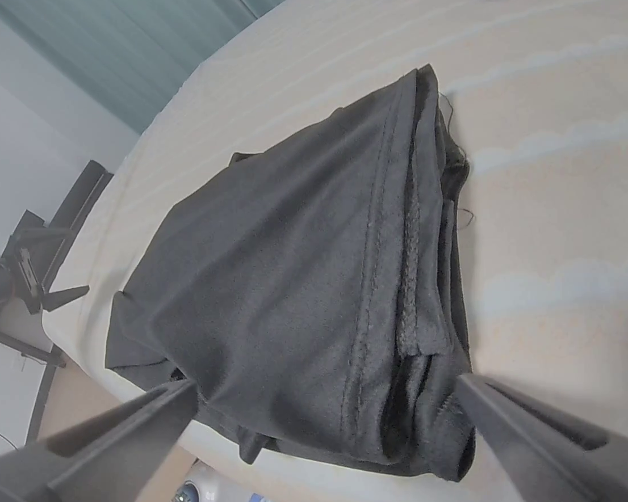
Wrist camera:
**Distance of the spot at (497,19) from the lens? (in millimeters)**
Somewhere near 184 mm.

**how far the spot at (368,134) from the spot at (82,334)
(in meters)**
My estimate is 0.50 m.

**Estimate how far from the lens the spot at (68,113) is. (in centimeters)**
Looks like 180 cm.

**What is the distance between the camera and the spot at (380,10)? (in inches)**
Roughly 13 in from the viewpoint.

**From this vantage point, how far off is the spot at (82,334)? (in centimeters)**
38 cm.

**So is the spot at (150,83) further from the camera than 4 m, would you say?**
no

